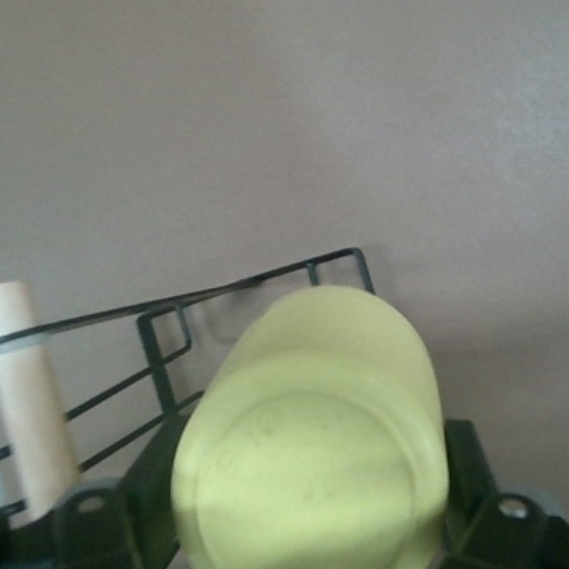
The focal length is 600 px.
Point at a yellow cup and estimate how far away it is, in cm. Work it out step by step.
Position in the image: (309, 476)
Edge pixels: (180, 440), (442, 440)
Span in the image = 442 - 180 = 262 px
Actual span ≈ 5.7 cm
Distance from the camera = focal length · actual span / span in the image = 600 · 5.7 / 262 = 13.1 cm
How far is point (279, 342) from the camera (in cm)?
14.0
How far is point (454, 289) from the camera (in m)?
0.306
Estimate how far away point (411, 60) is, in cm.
31.2
